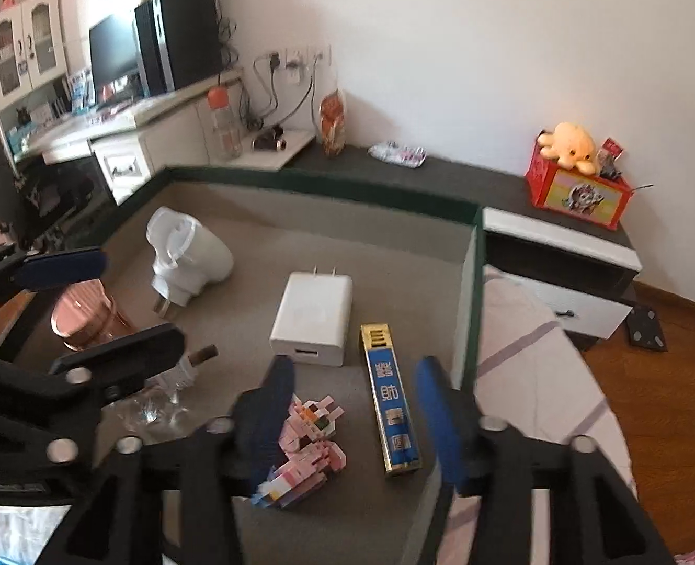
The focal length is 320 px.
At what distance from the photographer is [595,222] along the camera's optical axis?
2.634 feet

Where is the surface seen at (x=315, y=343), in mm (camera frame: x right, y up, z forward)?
(-17, -31, 165)

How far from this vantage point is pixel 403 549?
0.355ft

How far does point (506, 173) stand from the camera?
3.283 feet

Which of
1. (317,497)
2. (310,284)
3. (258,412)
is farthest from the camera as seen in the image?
(310,284)

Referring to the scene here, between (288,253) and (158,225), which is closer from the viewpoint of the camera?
(158,225)

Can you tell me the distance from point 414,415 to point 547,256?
872 millimetres

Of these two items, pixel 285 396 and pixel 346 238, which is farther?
pixel 346 238

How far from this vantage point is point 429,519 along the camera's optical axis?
0.09 metres

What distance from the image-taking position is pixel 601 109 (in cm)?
70.8

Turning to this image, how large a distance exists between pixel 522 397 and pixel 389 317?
0.319 ft

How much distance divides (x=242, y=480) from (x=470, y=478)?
2.07 inches

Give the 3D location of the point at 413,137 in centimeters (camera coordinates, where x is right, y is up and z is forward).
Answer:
(23.6, 51.8, 105.7)

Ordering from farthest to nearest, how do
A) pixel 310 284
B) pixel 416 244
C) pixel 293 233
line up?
pixel 293 233
pixel 416 244
pixel 310 284

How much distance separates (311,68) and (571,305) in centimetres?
118.7

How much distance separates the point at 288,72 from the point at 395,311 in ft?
3.70

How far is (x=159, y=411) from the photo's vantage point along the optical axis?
0.15 m

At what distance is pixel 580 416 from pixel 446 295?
12.3cm

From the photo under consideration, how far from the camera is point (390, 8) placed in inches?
29.20

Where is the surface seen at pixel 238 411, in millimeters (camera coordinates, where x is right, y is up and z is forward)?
(-31, -36, 82)

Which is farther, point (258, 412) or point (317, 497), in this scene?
point (317, 497)

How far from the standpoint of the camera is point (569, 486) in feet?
0.17

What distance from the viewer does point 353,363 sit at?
181 millimetres
